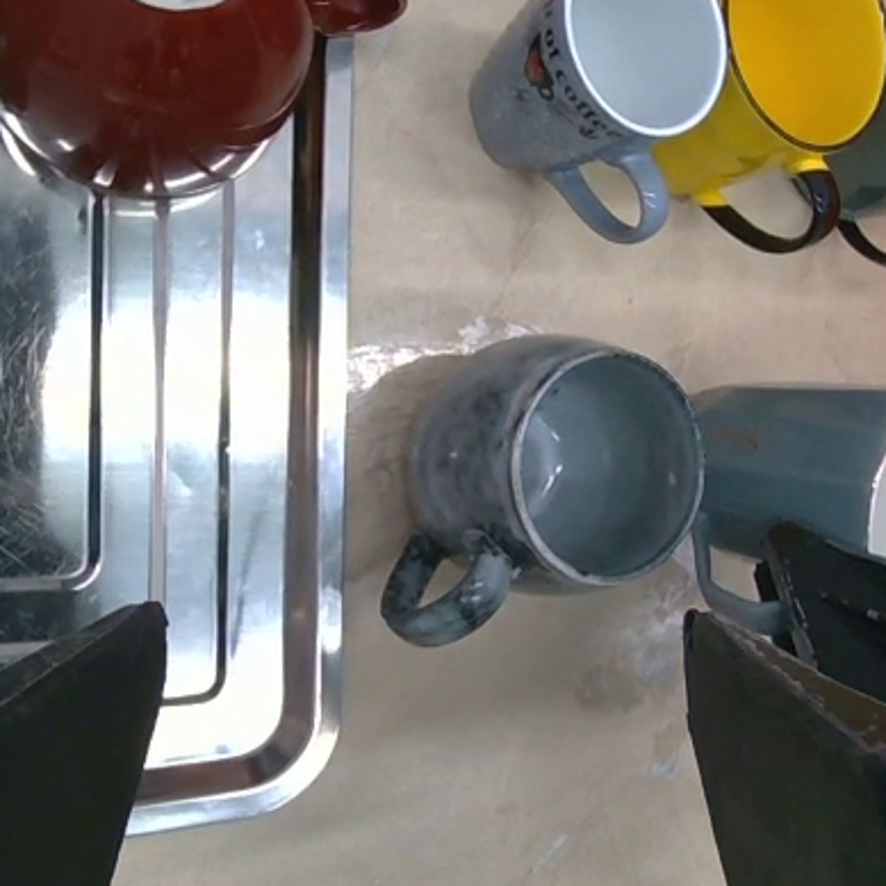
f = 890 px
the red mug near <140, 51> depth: 24 cm
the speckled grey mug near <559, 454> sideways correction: right by 5 cm
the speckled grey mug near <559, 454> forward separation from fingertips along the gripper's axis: 18 cm
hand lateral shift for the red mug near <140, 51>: left by 8 cm
